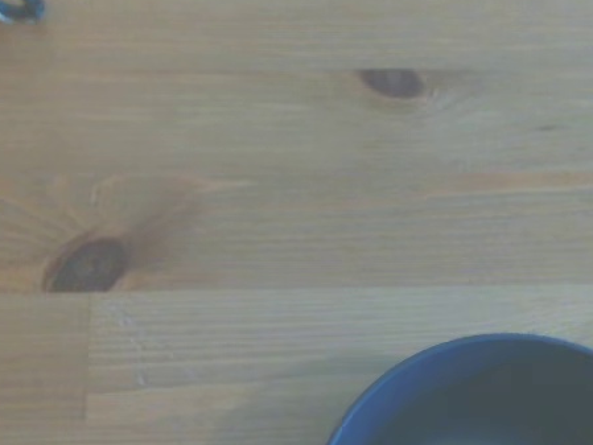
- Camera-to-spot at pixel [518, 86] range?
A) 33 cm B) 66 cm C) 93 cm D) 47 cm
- A
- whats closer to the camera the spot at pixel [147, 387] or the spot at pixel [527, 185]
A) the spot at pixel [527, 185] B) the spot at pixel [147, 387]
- B
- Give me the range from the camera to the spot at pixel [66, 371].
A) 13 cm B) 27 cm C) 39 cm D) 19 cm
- B
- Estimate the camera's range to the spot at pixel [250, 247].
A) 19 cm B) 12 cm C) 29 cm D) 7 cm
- C
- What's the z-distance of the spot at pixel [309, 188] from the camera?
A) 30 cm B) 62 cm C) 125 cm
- A
